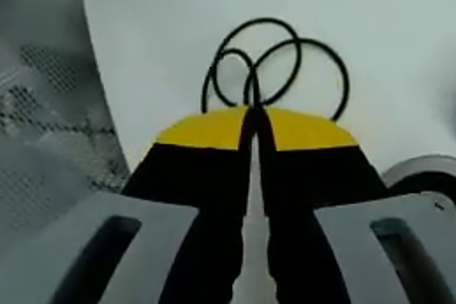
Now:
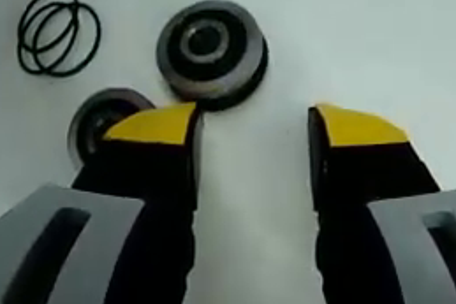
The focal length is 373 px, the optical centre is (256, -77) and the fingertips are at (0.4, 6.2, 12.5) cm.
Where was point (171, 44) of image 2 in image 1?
out of view
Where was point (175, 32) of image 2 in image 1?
out of view
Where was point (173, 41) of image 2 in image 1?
out of view
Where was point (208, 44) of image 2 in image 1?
out of view
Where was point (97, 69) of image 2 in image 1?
[356, 125]
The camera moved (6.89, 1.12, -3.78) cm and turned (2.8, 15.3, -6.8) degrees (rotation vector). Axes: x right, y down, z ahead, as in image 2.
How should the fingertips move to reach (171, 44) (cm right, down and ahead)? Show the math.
Same point in image 1: out of view, so can't triangulate
Depth ~ 13.5 cm
Right of the camera ~ -3.2 cm
Down from the camera ~ 4.6 cm
From the fingertips = (right, down, depth) - fingertips = (-3.2, 4.6, 13.5) - (0.4, 6.2, 12.5) = (-3.6, -1.6, 1.0) cm
Would the fingertips close on that exact spot? maybe
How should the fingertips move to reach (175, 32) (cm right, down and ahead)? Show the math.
Same point in image 1: out of view, so can't triangulate
Depth ~ 13.9 cm
Right of the camera ~ -3.2 cm
Down from the camera ~ 4.3 cm
From the fingertips = (right, down, depth) - fingertips = (-3.2, 4.3, 13.9) - (0.4, 6.2, 12.5) = (-3.6, -1.9, 1.4) cm
Would the fingertips close on that exact spot? no
